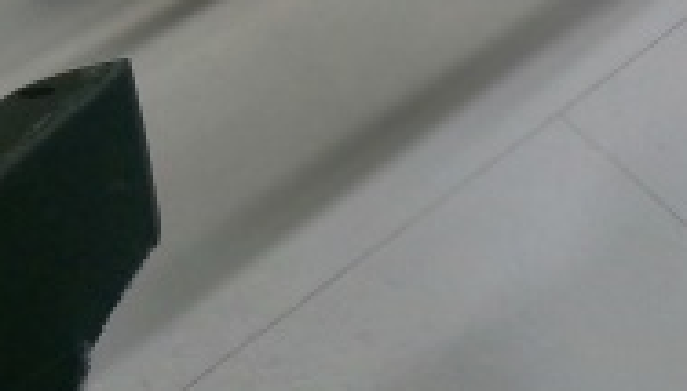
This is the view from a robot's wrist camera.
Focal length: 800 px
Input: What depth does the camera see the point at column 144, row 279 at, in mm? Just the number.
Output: 168
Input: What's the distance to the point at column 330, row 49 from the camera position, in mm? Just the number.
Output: 193
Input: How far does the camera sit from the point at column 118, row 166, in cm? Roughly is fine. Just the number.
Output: 9
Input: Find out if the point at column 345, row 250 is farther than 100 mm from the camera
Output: Yes.
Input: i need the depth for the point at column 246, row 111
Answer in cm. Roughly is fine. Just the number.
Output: 19
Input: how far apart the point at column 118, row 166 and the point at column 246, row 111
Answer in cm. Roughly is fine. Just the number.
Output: 10
